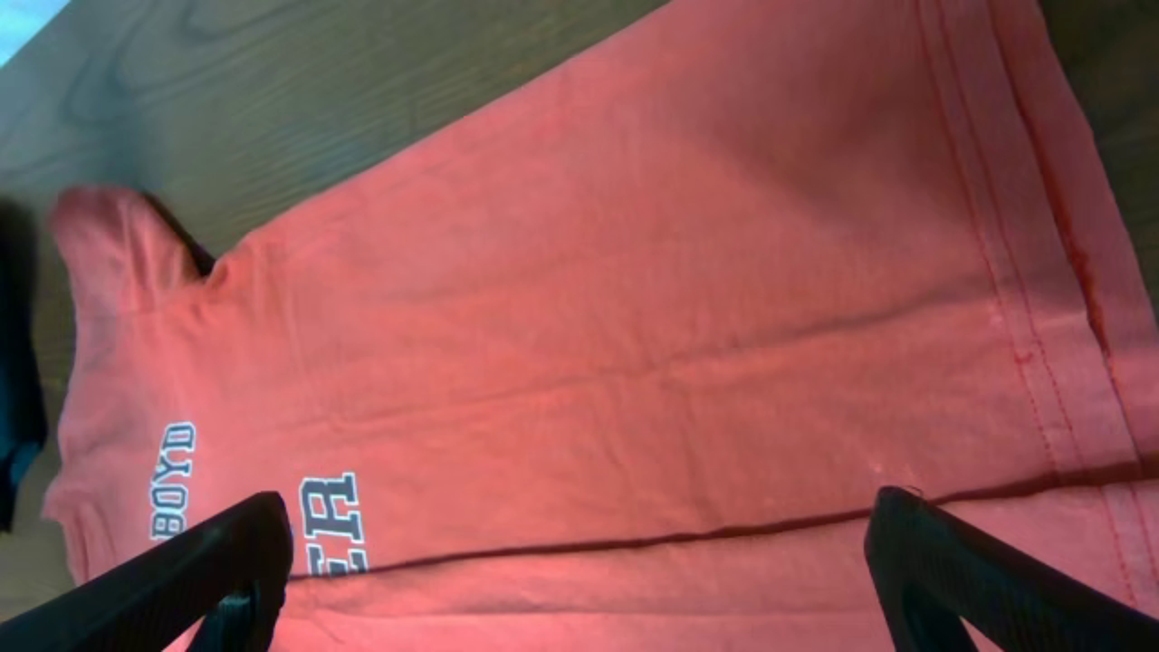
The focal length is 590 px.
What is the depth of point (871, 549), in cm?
9.4
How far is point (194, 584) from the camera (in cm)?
7.1
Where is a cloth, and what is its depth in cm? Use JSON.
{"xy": [730, 290], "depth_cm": 22.3}
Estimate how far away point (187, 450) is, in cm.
40.7
